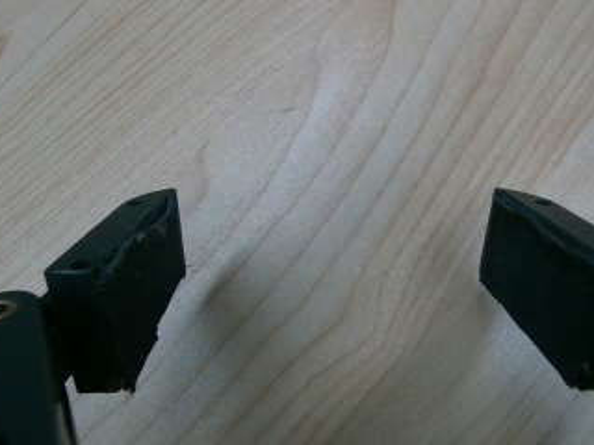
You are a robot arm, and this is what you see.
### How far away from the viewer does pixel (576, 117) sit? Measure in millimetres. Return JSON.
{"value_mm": 119}

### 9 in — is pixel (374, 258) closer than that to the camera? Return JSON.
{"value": true}

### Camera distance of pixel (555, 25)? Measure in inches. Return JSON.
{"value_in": 5.2}

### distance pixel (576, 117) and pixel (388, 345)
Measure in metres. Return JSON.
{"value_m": 0.089}

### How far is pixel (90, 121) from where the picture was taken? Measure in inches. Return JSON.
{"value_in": 5.3}

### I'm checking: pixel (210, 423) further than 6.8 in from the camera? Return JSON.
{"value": false}

